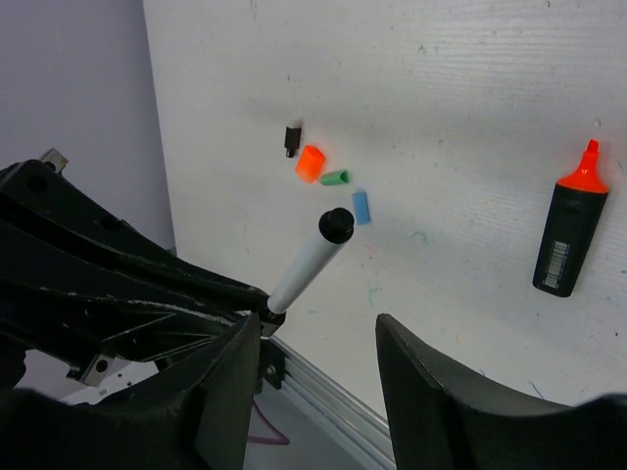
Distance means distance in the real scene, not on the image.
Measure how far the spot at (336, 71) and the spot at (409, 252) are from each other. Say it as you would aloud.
seven inches
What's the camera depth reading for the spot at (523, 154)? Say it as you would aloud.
ten inches
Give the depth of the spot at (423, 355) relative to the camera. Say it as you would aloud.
four inches
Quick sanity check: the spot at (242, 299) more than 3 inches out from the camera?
yes
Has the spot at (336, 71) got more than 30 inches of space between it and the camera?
no
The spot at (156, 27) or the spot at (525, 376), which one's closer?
the spot at (525, 376)
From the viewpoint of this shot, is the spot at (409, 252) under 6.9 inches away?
no
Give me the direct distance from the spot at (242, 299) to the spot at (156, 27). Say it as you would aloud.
twenty-three inches
